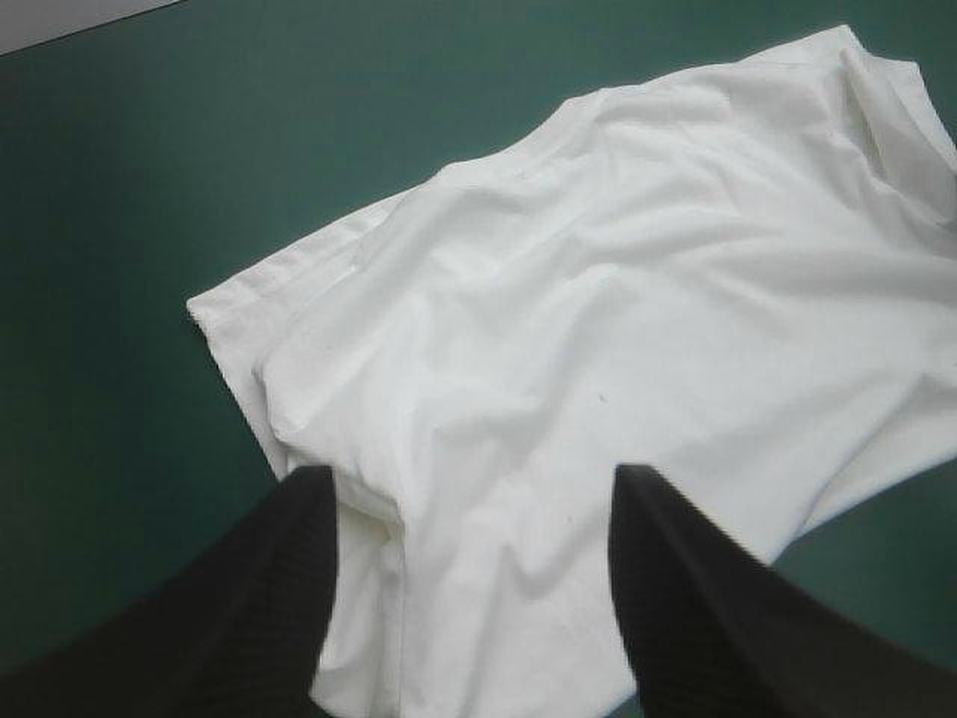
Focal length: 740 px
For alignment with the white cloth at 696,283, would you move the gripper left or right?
That's right.
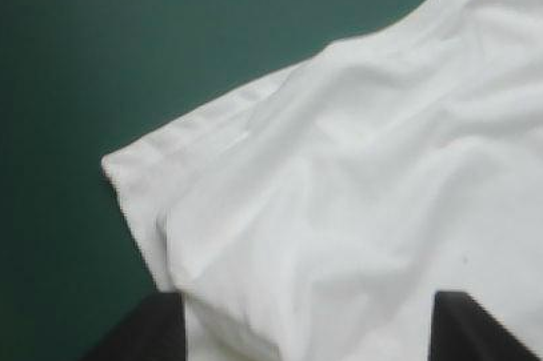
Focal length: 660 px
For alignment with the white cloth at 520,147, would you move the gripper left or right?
That's right.
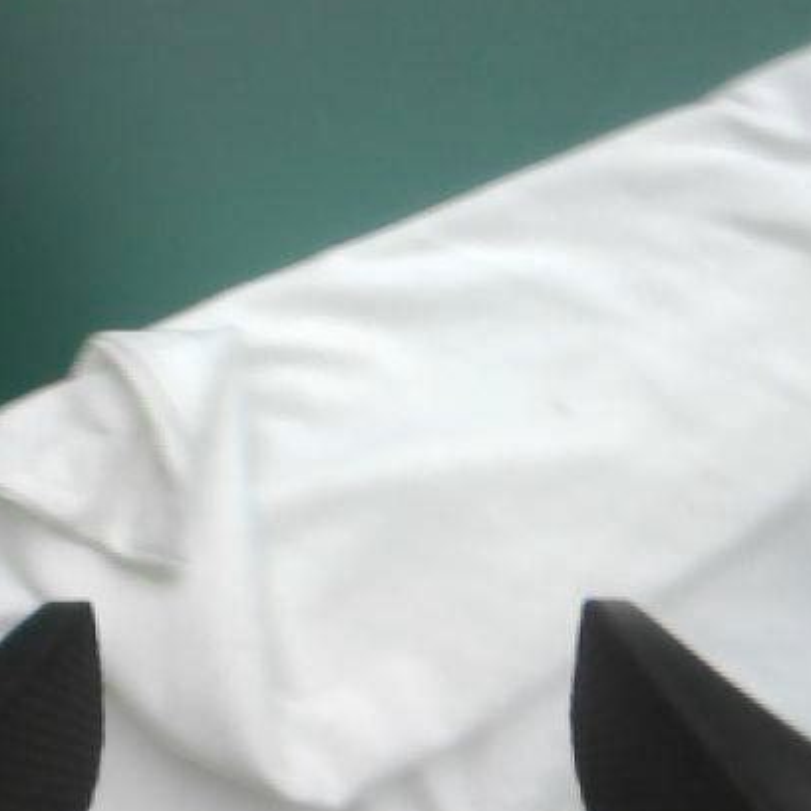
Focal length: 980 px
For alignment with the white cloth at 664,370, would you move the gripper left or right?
That's right.
